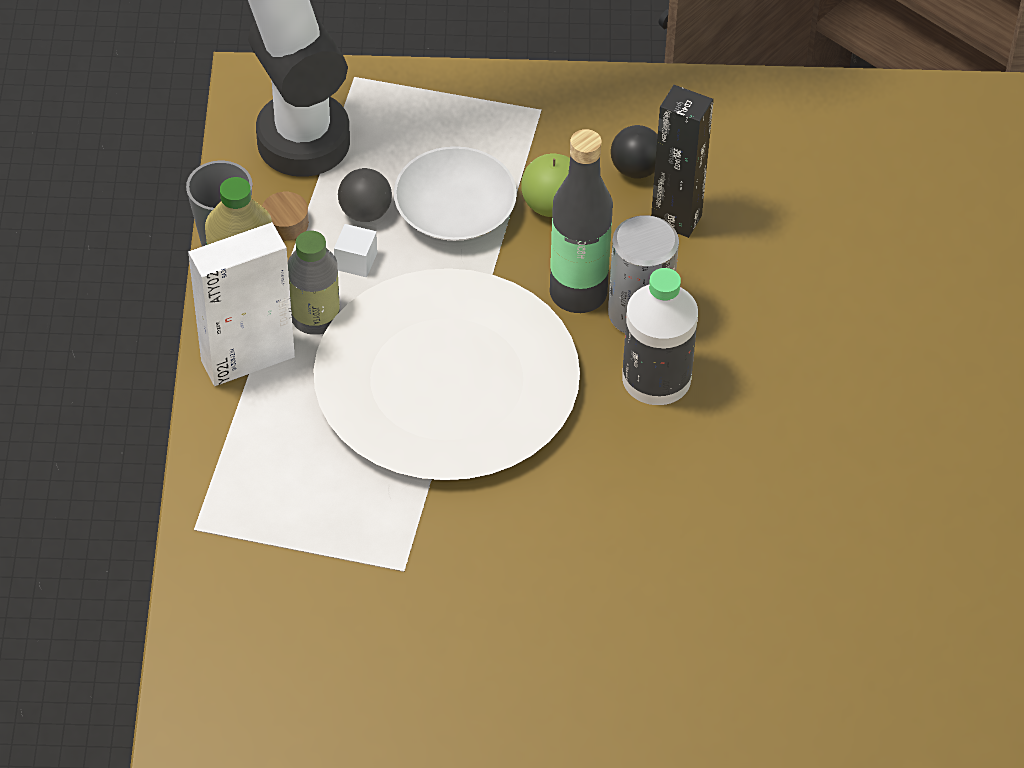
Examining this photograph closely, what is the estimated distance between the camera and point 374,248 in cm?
299.3

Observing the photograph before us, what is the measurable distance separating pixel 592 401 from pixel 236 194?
0.413 metres

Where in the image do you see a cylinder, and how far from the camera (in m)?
(288,214), 3.011 m

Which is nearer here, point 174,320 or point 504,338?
point 504,338

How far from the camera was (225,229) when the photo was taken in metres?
2.838

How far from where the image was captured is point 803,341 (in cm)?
294.9

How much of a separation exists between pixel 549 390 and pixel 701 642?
12.64 inches

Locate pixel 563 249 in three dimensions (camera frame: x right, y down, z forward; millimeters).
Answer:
(52, -135, 2896)

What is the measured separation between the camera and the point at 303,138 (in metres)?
3.052

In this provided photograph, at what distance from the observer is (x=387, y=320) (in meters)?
2.946

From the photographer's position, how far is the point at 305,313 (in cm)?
291.8

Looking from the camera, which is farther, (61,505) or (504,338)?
(61,505)

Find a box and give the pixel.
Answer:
[242,303]

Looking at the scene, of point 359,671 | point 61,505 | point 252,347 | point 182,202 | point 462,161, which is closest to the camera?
point 359,671

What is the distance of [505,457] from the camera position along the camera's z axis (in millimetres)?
2837

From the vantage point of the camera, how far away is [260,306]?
2838 millimetres

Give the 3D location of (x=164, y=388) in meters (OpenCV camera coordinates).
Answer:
(-0.485, 0.006, 4.023)

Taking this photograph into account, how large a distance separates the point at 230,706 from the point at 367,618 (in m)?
0.158

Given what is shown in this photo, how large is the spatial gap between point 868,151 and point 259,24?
67.6 centimetres
